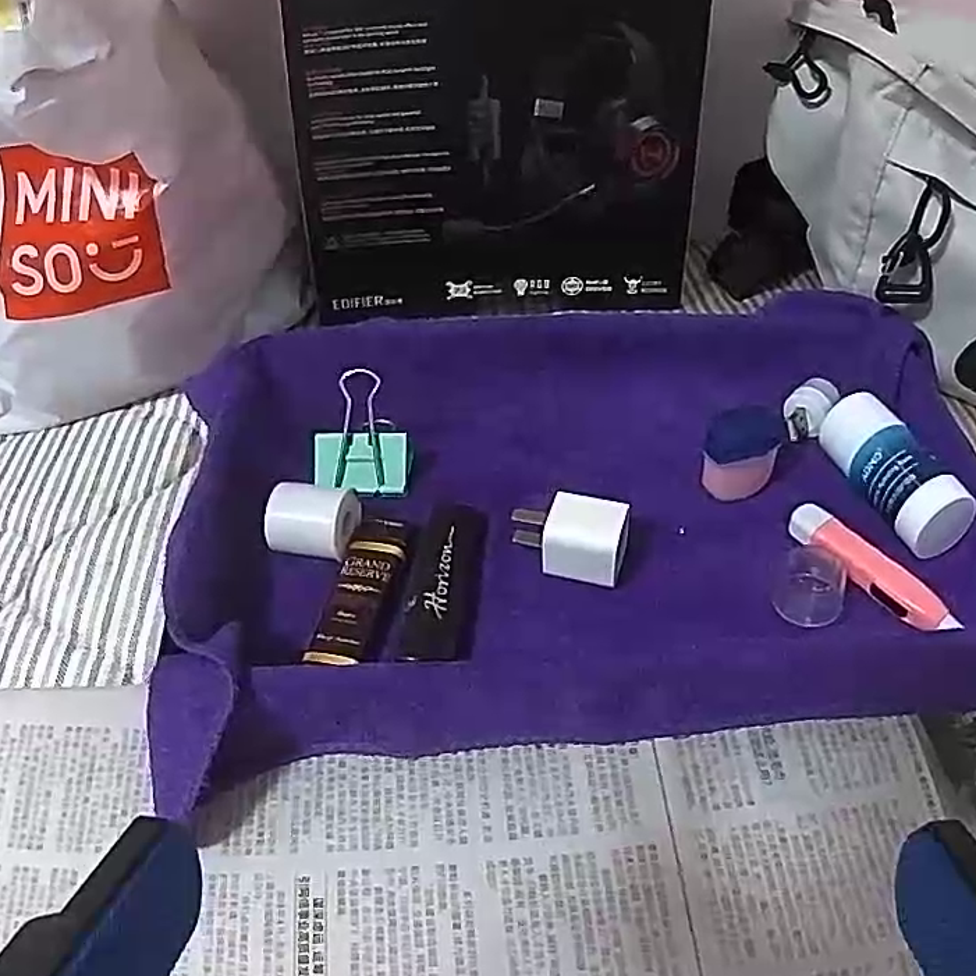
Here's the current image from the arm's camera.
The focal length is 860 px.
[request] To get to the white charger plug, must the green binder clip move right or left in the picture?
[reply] right
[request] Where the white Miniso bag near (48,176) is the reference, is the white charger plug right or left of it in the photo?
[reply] right
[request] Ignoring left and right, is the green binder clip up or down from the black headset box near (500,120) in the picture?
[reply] down
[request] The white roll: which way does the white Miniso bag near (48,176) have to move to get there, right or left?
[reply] right
